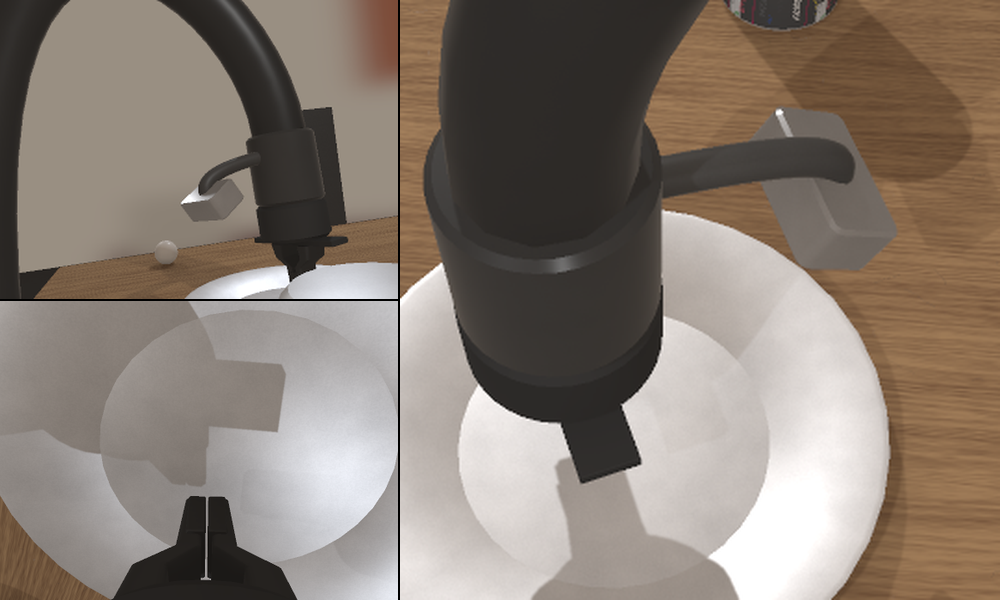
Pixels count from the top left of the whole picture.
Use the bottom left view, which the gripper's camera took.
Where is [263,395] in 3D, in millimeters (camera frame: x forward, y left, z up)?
(121, -26, 22)

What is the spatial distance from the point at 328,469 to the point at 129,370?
96mm

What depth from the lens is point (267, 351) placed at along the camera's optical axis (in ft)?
0.37

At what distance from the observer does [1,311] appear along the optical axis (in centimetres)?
10.3

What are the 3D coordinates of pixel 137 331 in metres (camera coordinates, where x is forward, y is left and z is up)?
(0.111, 0.023, 0.044)

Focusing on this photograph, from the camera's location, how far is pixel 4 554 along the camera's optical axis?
0.20 metres

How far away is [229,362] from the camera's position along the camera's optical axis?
4.53 inches

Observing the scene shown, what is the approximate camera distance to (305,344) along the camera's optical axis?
10.9cm

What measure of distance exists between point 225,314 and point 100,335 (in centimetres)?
4.6

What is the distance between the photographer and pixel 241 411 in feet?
0.41

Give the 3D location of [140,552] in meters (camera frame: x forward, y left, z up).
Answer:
(0.170, 0.033, -0.058)

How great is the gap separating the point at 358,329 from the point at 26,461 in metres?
0.15

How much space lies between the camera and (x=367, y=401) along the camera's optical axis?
0.385 feet

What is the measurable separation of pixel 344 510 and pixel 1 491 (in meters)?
0.17

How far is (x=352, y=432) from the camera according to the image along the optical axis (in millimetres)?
125

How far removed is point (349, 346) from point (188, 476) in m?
0.09

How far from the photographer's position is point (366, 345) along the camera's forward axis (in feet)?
0.35
